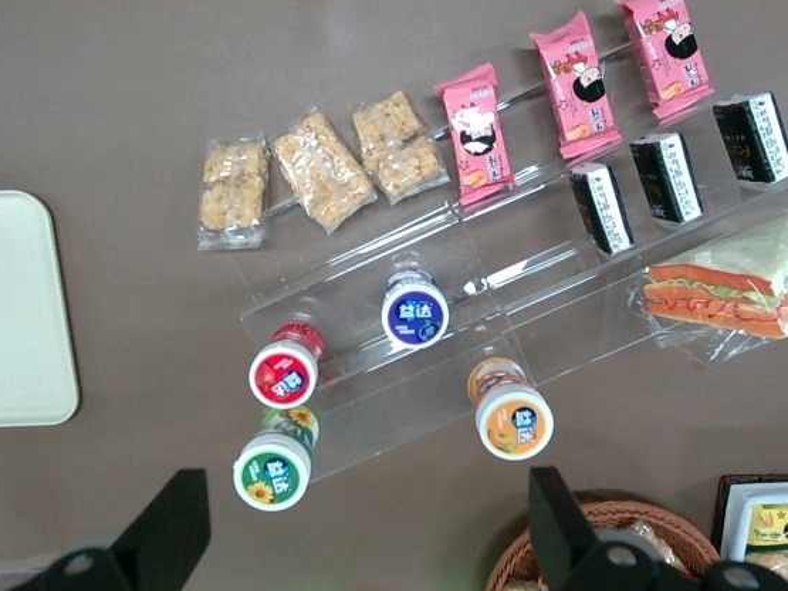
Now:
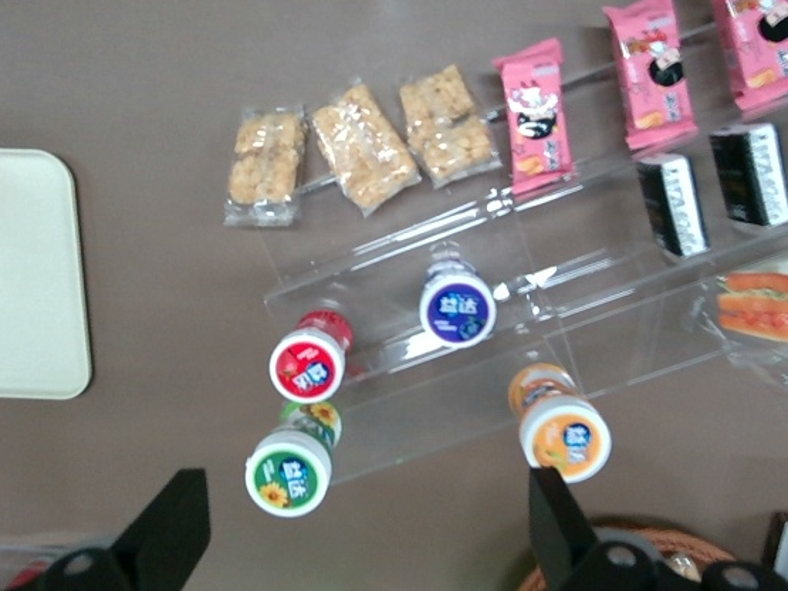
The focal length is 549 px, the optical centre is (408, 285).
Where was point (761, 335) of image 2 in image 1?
[680, 319]
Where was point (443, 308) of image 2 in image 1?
[402, 315]
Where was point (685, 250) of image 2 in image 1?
[613, 248]
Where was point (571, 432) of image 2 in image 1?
[519, 415]
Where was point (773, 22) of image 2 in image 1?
[677, 41]
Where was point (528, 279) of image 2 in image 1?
[480, 281]
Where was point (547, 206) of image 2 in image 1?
[492, 215]
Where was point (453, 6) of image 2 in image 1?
[397, 36]
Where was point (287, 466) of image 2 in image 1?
[271, 466]
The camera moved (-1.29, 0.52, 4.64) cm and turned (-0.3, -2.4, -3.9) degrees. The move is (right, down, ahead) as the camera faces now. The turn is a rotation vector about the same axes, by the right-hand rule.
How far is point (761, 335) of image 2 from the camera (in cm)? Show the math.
Same point in image 1: (680, 319)
Lens distortion: small
Corrected for the turn = (680, 319) rotated by (0.3, 2.4, 3.9) degrees = (706, 336)
Disparity in x = 706 - 761 = -55 px
Pixels from centre = 706 - 408 = 298 px
Depth = (focal length · move right - pixels from centre · move ahead) / disparity = (549 · (-1.29) - 298 · 4.64) / (-55) = (-708.21 - 1382.72) / (-55) = -2090.93 / (-55) = 38.0 cm
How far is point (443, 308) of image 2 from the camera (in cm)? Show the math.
Same point in image 1: (402, 315)
Lens distortion: small
Corrected for the turn = (402, 315) rotated by (0.3, 2.4, 3.9) degrees = (423, 312)
Disparity in x = 423 - 443 = -20 px
Pixels from centre = 423 - 408 = 15 px
Depth = (focal length · move right - pixels from centre · move ahead) / disparity = (549 · (-1.29) - 15 · 4.64) / (-20) = (-708.21 - 69.6) / (-20) = -777.81 / (-20) = 38.9 cm
